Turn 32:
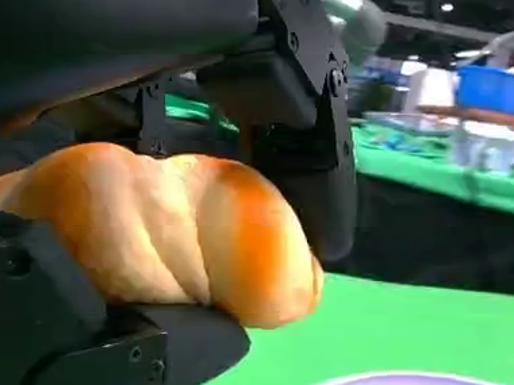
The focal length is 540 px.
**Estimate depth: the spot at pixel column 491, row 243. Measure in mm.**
approx. 814mm

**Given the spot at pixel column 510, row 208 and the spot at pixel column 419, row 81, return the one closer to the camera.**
the spot at pixel column 510, row 208

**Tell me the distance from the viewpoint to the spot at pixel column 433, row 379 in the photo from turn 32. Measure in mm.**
approx. 277mm

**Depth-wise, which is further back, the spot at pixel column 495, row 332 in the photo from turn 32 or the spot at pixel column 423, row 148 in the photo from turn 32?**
the spot at pixel column 423, row 148 in the photo from turn 32

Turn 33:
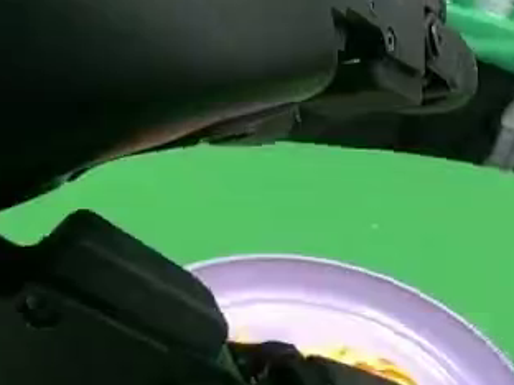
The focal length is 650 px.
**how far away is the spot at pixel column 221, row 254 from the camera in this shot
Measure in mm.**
approx. 388mm

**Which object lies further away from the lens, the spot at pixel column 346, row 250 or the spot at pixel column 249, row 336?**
the spot at pixel column 346, row 250

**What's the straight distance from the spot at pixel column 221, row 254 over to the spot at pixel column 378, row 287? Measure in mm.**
approx. 98mm

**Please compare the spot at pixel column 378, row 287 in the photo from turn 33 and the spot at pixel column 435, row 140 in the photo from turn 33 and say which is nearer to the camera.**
the spot at pixel column 378, row 287 in the photo from turn 33

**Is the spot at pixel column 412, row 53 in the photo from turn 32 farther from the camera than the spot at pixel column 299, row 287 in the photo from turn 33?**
yes

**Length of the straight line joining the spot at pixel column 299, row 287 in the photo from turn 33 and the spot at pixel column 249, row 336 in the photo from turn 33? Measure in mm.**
approx. 43mm

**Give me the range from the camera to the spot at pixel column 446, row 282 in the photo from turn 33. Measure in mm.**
approx. 406mm

